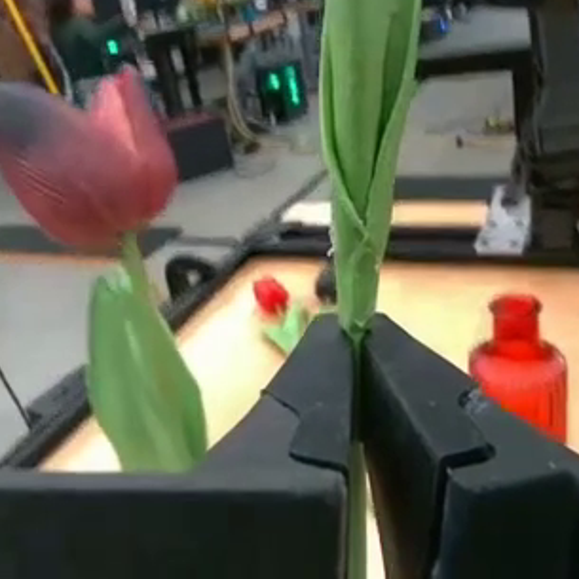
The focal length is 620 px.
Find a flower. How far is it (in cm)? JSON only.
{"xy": [84, 160], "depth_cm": 14.5}
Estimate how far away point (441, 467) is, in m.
0.060
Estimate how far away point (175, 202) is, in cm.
383.2
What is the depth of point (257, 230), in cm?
82.4
